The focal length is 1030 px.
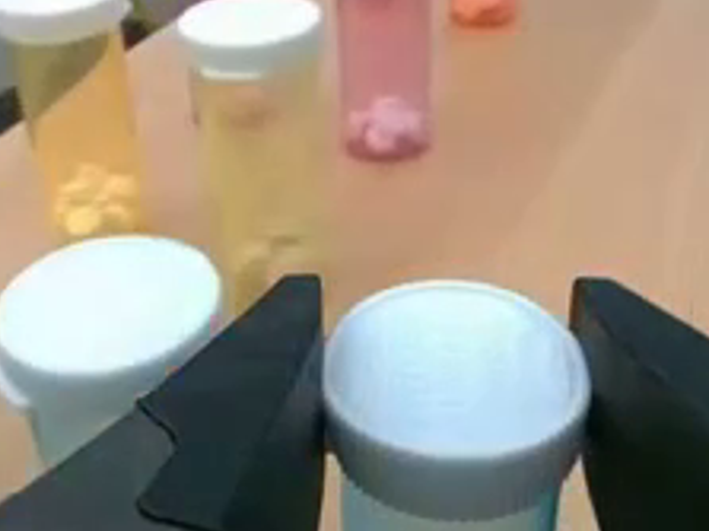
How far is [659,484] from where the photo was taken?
82 mm

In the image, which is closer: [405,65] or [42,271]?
[42,271]

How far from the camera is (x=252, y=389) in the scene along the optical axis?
80 mm

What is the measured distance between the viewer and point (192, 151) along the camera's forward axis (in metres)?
0.273

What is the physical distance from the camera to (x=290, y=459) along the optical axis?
8.5 centimetres

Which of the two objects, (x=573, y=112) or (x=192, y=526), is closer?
(x=192, y=526)

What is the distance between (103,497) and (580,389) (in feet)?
0.154

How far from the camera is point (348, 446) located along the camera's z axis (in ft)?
0.307

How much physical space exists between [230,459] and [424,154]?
0.666ft

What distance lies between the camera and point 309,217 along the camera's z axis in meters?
0.212

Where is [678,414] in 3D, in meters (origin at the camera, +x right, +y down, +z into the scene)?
(0.024, 0.011, 0.077)

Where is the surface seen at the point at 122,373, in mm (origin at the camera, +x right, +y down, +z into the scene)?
(-25, 11, 111)

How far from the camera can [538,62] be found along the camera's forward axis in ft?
1.014

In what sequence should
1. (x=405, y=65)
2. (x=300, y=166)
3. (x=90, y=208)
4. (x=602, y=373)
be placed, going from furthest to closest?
1. (x=405, y=65)
2. (x=90, y=208)
3. (x=300, y=166)
4. (x=602, y=373)

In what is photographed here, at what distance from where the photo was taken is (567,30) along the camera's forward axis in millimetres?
329

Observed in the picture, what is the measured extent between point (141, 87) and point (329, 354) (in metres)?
0.224

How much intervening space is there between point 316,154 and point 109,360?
0.098m

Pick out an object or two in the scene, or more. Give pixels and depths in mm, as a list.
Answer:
- teal bottle (433,503): 91 mm
